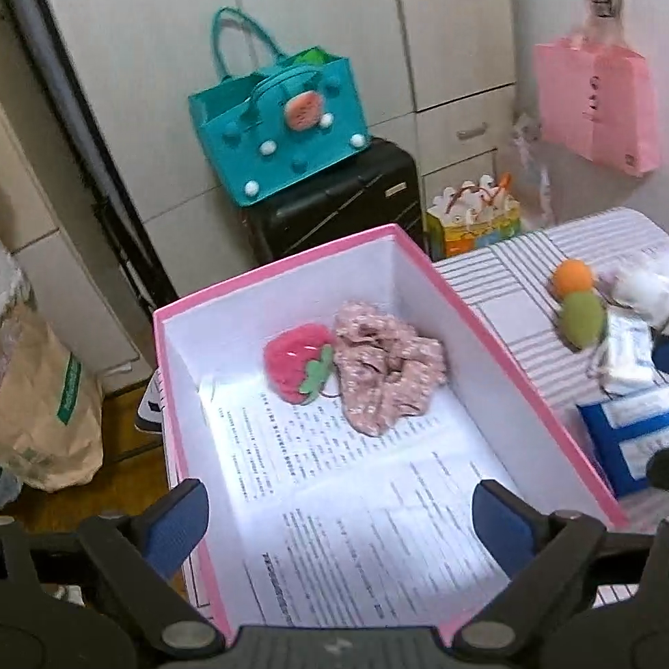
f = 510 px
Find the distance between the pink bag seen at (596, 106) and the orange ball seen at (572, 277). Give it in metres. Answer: 0.748
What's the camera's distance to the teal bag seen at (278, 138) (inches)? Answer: 33.1
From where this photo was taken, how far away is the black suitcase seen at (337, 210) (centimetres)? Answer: 93.8
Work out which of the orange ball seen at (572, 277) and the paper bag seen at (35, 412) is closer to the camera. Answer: orange ball
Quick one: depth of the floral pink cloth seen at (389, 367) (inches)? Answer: 16.1
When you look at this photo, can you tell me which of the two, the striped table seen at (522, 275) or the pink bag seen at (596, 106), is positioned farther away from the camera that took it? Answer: pink bag
